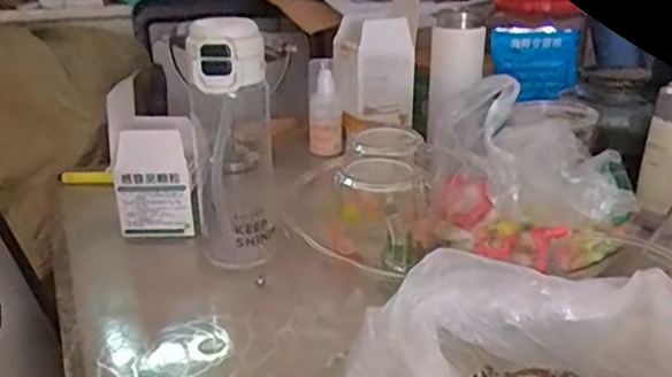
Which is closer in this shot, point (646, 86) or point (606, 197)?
point (606, 197)

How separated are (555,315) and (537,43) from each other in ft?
2.30

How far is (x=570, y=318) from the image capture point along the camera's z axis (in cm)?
37.3

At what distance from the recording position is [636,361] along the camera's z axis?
0.40 metres

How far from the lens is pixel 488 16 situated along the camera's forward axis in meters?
1.05

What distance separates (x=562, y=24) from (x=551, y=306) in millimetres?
740

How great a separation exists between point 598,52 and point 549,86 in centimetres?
11.8

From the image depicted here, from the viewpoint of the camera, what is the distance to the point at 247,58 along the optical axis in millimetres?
558

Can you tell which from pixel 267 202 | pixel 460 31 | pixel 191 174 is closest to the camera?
pixel 191 174

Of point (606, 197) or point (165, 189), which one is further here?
point (165, 189)

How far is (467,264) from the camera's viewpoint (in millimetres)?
393

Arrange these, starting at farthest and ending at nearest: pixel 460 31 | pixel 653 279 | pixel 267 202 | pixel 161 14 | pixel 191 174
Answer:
pixel 161 14
pixel 460 31
pixel 267 202
pixel 191 174
pixel 653 279

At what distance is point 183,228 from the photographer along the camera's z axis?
694 millimetres

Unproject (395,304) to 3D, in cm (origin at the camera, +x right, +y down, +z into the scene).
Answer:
(3.2, 6.3, 35.9)

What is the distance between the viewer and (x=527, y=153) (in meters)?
0.54

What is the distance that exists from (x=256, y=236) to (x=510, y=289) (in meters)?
0.30

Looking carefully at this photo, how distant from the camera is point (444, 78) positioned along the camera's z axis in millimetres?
863

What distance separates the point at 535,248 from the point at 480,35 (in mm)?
369

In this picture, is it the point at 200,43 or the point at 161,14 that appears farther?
the point at 161,14

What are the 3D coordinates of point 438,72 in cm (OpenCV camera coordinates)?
(13.6, -15.3, 86.8)

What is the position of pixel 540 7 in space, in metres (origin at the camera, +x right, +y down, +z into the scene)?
(0.309, -0.274, 0.994)

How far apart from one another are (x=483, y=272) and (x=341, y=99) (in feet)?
1.97

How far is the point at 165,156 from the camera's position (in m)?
0.73
